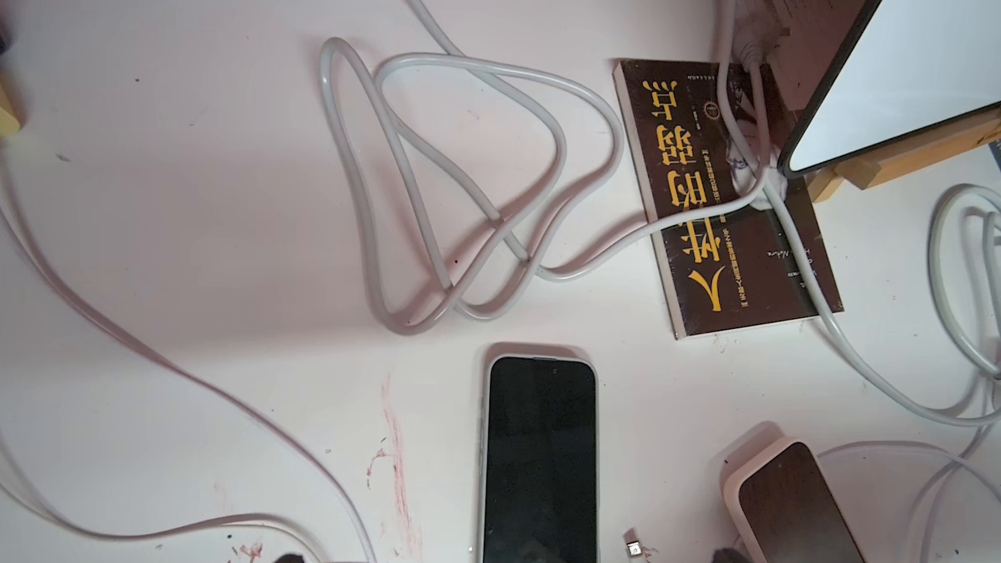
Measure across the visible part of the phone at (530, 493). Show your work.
True size ≈ 7.1 cm
Edge pixels: (481, 493), (597, 494)
Size in the image = √((597 - 481)² + (494 - 493)²) = 116 px
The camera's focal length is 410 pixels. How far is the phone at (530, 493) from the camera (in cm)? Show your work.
Depth = focal length · true size / size in the image = 410 · 7.1 / 116 = 25.1 cm
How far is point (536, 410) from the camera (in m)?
0.26
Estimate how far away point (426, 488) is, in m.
0.24
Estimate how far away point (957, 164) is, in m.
0.41
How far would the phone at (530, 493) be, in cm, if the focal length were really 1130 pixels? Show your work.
Depth = focal length · true size / size in the image = 1130 · 7.1 / 116 = 69.2 cm
